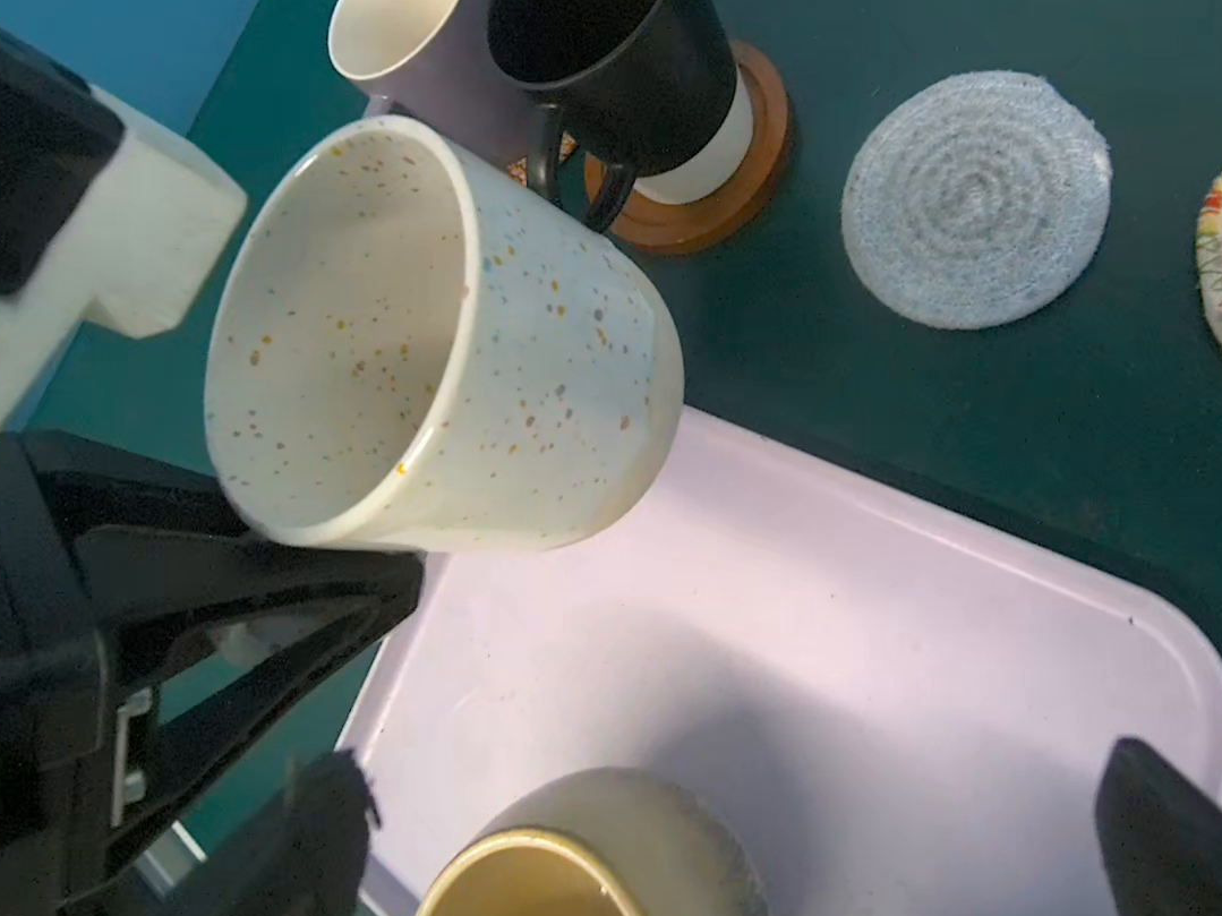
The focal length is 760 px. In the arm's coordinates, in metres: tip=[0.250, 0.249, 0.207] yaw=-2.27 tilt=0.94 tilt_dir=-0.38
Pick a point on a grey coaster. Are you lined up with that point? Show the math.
Grey coaster: pixel (975, 191)
Going straight down, the gripper lands at: (929, 734)
Offset right in the image ≈ 0.041 m
Offset up in the image ≈ 0.189 m
Image right, in the arm's axes = (cos(yaw), sin(yaw)) = (cos(-2.27), sin(-2.27)) = (-0.644, -0.765)
Image up, in the arm's axes = (-sin(yaw), cos(yaw)) = (0.765, -0.644)
Move = offset right × image right + offset up × image up = 0.041 × (-0.644, -0.765) + 0.189 × (0.765, -0.644) = (0.118, -0.153) m
New position = tip + move = (0.250, 0.249) + (0.118, -0.153) = (0.368, 0.096) m
Length of the move = √(0.118² + (-0.153)²) = 0.193 m
Lined up (within 0.02 m)? 0.193 ≥ 0.02, so no
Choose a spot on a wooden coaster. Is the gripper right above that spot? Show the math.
Wooden coaster: pixel (674, 229)
Going straight down, the gripper lands at: (929, 734)
Offset right in the image ≈ -0.092 m
Offset up in the image ≈ 0.202 m
Image right, in the arm's axes = (cos(yaw), sin(yaw)) = (cos(-2.27), sin(-2.27)) = (-0.644, -0.765)
Image up, in the arm's axes = (-sin(yaw), cos(yaw)) = (0.765, -0.644)
Move = offset right × image right + offset up × image up = -0.092 × (-0.644, -0.765) + 0.202 × (0.765, -0.644) = (0.214, -0.060) m
New position = tip + move = (0.250, 0.249) + (0.214, -0.060) = (0.464, 0.189) m
Length of the move = √(0.214² + (-0.060)²) = 0.222 m
Lined up (within 0.02 m)? 0.222 ≥ 0.02, so no
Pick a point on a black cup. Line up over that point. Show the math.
Black cup: pixel (635, 120)
Going straight down, the gripper lands at: (929, 734)
Offset right in the image ≈ -0.077 m
Offset up in the image ≈ 0.206 m
Image right, in the arm's axes = (cos(yaw), sin(yaw)) = (cos(-2.27), sin(-2.27)) = (-0.644, -0.765)
Image up, in the arm's axes = (-sin(yaw), cos(yaw)) = (0.765, -0.644)
Move = offset right × image right + offset up × image up = -0.077 × (-0.644, -0.765) + 0.206 × (0.765, -0.644) = (0.207, -0.074) m
New position = tip + move = (0.250, 0.249) + (0.207, -0.074) = (0.457, 0.175) m
Length of the move = √(0.207² + (-0.074)²) = 0.220 m
Lined up before the move (within 0.02 m)? 0.220 ≥ 0.02, so no
